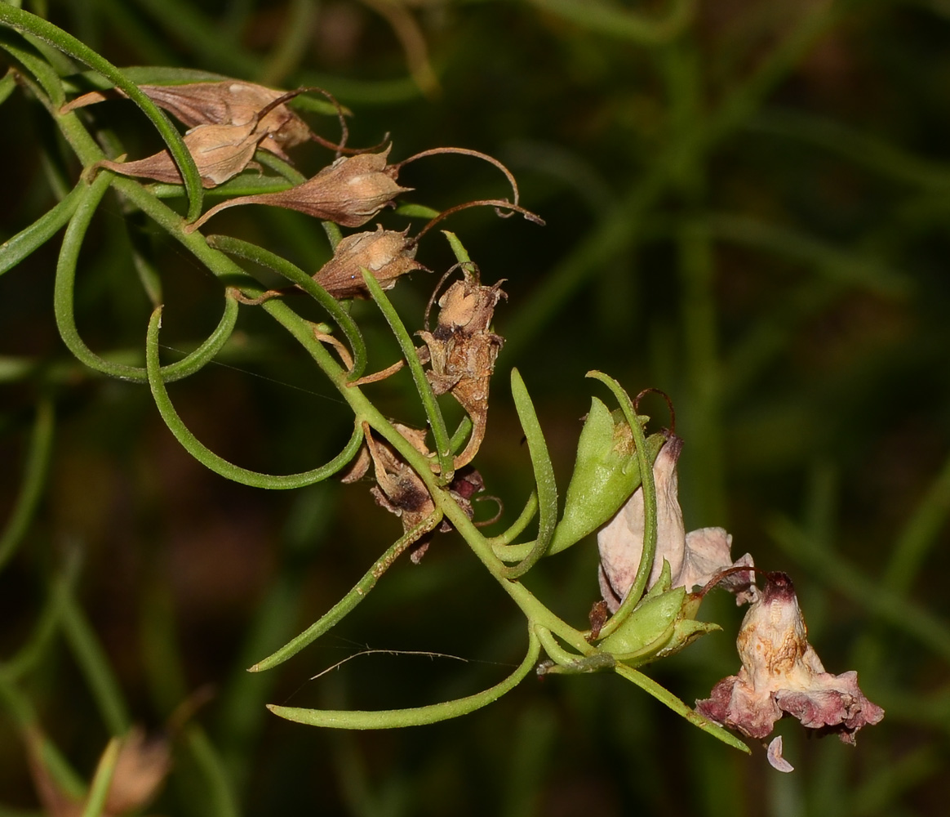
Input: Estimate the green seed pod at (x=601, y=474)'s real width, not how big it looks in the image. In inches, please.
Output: 0.2
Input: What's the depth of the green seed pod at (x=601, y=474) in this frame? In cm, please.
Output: 14.6
